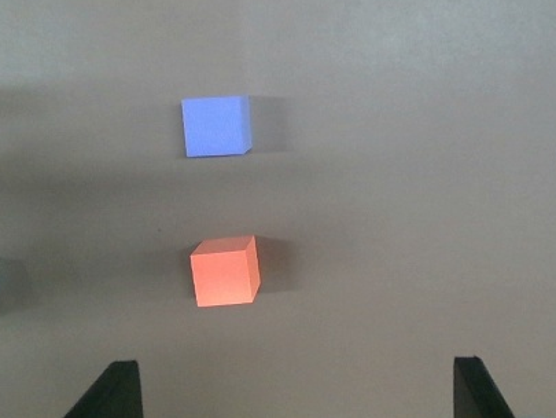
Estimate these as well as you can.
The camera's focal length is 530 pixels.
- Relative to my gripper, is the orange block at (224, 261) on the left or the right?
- Left.
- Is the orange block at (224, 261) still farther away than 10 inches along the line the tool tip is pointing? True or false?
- True.
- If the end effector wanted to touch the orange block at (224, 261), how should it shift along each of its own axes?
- Left 4.1 inches, down 3.3 inches, forward 16.2 inches.
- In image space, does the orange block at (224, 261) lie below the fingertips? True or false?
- False.
